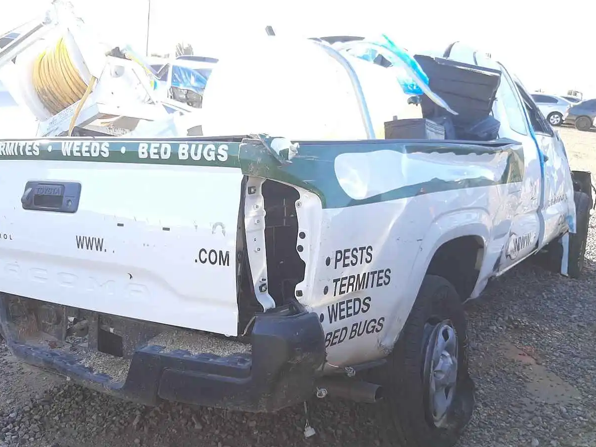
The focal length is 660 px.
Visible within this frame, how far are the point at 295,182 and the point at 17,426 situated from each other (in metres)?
2.17

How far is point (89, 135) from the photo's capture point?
4.99 meters

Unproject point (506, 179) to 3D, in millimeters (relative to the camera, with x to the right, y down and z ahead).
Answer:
(1210, -252, 3901)

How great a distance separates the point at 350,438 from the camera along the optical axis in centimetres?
336

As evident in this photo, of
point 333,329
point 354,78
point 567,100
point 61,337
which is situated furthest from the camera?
point 567,100

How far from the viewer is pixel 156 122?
451 cm

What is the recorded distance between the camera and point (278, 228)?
2.45 m

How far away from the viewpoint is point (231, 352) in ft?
8.14

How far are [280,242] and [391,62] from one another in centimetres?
194

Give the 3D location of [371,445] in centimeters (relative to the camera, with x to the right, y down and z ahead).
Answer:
(37, 112, 332)

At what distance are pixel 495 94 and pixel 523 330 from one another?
6.23ft

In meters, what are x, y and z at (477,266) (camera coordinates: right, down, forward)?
(1.02, 0.24, 3.77)

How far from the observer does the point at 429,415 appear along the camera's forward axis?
3093 millimetres

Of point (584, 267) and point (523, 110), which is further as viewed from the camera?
point (584, 267)

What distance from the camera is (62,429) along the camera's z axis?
340 centimetres

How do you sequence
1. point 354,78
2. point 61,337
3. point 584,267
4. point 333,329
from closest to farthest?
1. point 333,329
2. point 61,337
3. point 354,78
4. point 584,267

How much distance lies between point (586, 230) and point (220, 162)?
5.29 metres

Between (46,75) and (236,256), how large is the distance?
12.6 ft

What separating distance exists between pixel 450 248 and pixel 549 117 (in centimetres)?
2559

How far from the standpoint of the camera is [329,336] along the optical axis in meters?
2.53

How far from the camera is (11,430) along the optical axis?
11.0 ft

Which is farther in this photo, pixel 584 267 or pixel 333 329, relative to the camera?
pixel 584 267
